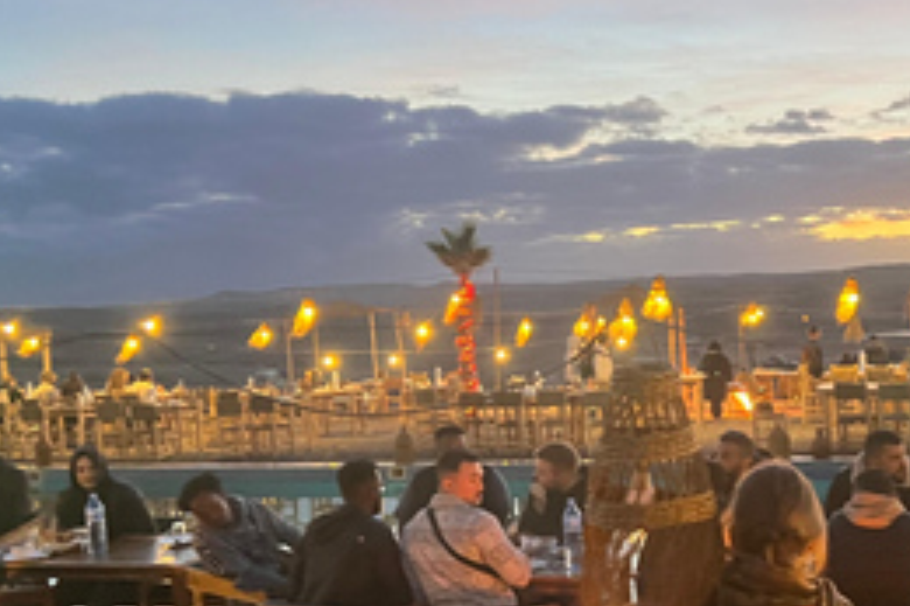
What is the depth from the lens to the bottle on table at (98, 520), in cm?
659.8
